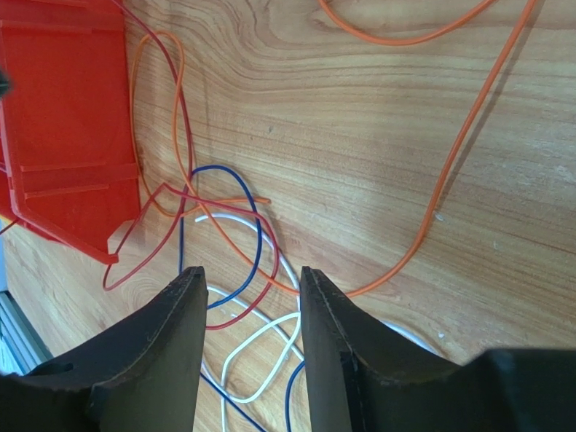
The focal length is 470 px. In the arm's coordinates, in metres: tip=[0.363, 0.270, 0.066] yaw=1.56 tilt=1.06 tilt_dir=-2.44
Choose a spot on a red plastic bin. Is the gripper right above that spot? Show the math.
Red plastic bin: at (49, 29)
Where the gripper would land: (350, 254)
Error right in the image ~ -0.166 m
Error up in the image ~ 0.106 m
Image right, in the arm's axes = (cos(yaw), sin(yaw)) = (cos(1.56), sin(1.56)) = (0.011, 1.000)
Image up, in the arm's axes = (-sin(yaw), cos(yaw)) = (-1.000, 0.011)
Move = error right * image right + error up * image up = -0.166 * (0.011, 1.000) + 0.106 * (-1.000, 0.011) = (-0.108, -0.165) m
Target = tip + move = (0.363, 0.270) + (-0.108, -0.165) = (0.255, 0.105) m
Distance to move = sqrt((-0.108)**2 + (-0.165)**2) = 0.197 m
Lined up (within 0.02 m)? 0.197 >= 0.02, so no
